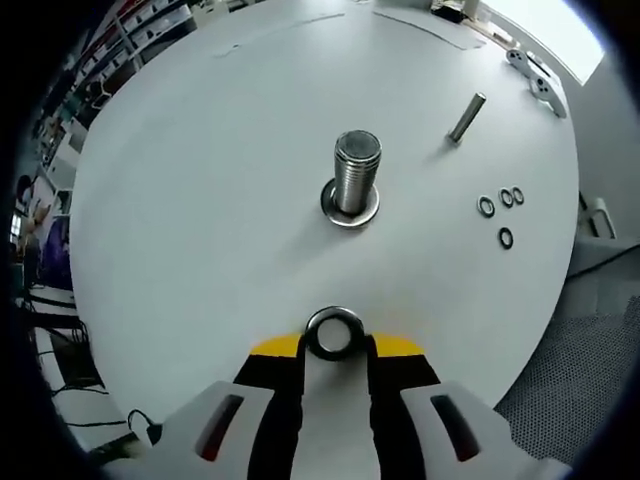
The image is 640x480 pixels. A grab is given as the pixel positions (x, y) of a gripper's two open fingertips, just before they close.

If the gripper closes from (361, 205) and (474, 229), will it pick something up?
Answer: No

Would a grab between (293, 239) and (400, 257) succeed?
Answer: No

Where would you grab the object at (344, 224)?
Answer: [[295, 167], [415, 196]]

